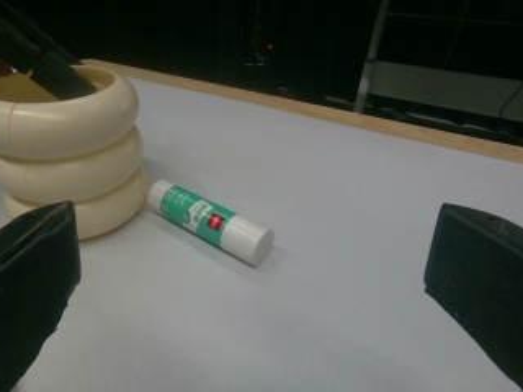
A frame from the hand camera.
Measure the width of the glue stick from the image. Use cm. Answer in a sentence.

The glue stick is approximately 2.6 cm in width.

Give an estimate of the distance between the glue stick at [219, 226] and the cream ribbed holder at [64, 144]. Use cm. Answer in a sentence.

As the crow flies, the glue stick at [219, 226] to the cream ribbed holder at [64, 144] is 10.6 cm.

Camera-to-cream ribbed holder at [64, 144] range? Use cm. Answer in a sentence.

From the lens, the cream ribbed holder at [64, 144] is about 20.1 cm away.

